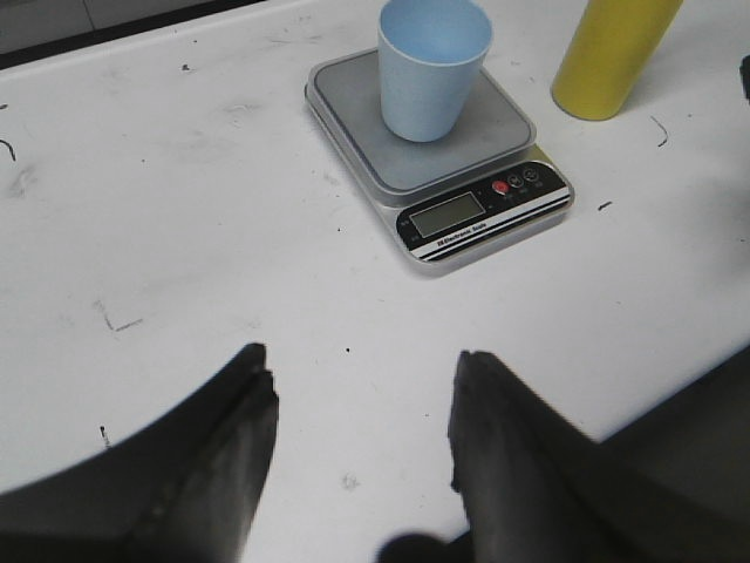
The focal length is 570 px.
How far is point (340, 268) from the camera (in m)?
0.411
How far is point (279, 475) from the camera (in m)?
0.332
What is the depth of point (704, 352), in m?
0.398
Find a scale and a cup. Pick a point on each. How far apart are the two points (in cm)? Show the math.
Scale: at (459, 196), depth: about 42.8 cm
Cup: at (434, 41), depth: about 40.9 cm
Gap in the image plane: about 10.9 cm
Depth gap = 42.8 - 40.9 = 1.9 cm
Distance = sqrt(gap in the image plane^2 + depth gap^2) = sqrt(10.9^2 + 1.9^2) = 11.1 cm
